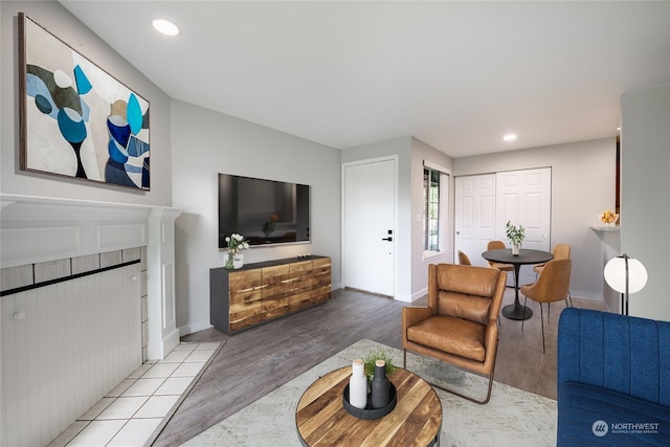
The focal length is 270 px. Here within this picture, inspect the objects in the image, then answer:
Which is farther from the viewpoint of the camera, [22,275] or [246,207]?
[246,207]

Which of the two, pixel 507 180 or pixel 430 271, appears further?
pixel 507 180

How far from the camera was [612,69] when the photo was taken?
232 centimetres

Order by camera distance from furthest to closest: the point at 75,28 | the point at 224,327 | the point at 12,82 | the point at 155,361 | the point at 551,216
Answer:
the point at 551,216 > the point at 224,327 > the point at 155,361 > the point at 75,28 > the point at 12,82

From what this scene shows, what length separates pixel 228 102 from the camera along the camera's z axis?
2969 millimetres

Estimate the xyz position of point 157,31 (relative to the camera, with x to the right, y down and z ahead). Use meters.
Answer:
(-1.22, -1.32, 1.87)

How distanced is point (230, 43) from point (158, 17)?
1.46 feet

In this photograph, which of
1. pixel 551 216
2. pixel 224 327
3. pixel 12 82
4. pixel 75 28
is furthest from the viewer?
pixel 551 216

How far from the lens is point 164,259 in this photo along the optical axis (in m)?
2.55

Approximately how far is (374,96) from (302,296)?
2.62 m

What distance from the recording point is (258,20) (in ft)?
5.80

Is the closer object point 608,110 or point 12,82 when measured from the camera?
point 12,82

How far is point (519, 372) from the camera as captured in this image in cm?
227

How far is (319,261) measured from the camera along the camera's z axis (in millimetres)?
3951

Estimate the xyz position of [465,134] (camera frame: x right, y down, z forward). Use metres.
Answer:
(1.95, -1.33, 4.07)

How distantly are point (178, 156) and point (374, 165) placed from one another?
114 inches

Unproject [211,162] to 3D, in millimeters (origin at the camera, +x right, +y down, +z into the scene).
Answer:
(-1446, -714, 3197)

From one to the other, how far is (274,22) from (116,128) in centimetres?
144

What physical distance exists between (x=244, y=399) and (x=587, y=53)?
365 cm

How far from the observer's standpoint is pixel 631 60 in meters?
2.19

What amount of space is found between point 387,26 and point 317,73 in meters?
0.77

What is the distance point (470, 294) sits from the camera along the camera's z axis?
2.35 m

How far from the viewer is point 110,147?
2.03 m
